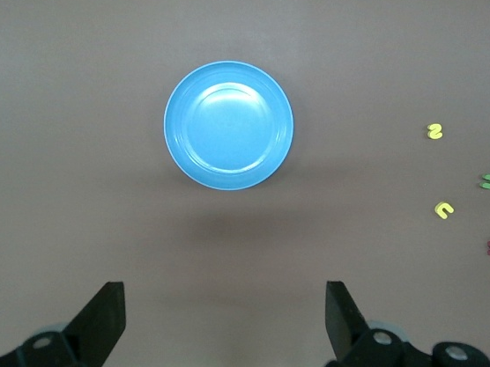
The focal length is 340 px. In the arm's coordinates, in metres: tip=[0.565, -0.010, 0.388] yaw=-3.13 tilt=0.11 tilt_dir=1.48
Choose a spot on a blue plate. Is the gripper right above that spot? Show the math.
Blue plate: pixel (228, 113)
Where the gripper would land: (243, 152)
Gap right in the image ≈ -0.023 m
Gap up in the image ≈ 0.060 m
Image right, in the arm's axes = (cos(yaw), sin(yaw)) = (cos(-3.13), sin(-3.13)) = (-1.000, -0.012)
Image up, in the arm's axes = (-sin(yaw), cos(yaw)) = (0.012, -1.000)
Move = gap right × image right + gap up × image up = -0.023 × (-1.000, -0.012) + 0.060 × (0.012, -1.000) = (0.024, -0.060) m
New position = tip + move = (0.565, -0.010) + (0.024, -0.060) = (0.589, -0.070) m
Length of the move = √(0.024² + (-0.060)²) = 0.065 m
Lined up (within 0.02 m)? 0.065 ≥ 0.02, so no
